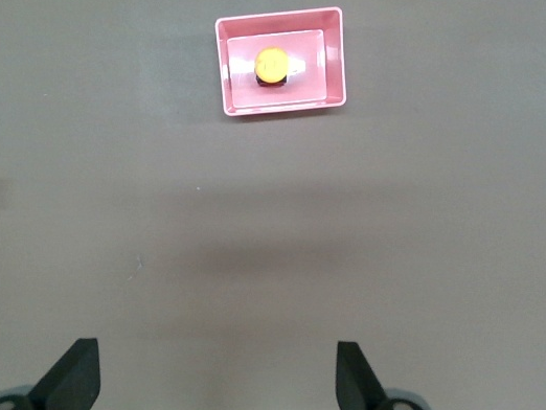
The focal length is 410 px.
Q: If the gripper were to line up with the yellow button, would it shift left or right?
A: right
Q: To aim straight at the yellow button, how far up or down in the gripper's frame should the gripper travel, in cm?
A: up 18.9 centimeters
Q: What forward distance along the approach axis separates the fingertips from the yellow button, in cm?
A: 31.7 centimeters
